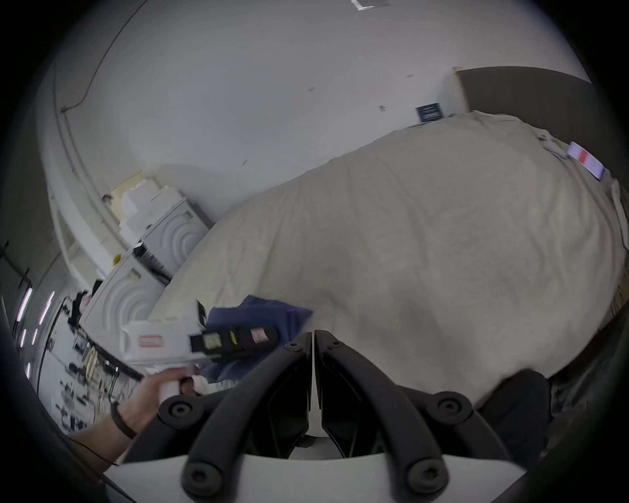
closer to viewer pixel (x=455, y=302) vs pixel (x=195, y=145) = Pixel (x=455, y=302)
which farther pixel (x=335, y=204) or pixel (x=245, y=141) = Pixel (x=245, y=141)
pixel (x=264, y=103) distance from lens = 901 mm
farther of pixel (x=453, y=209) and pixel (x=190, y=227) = Pixel (x=190, y=227)
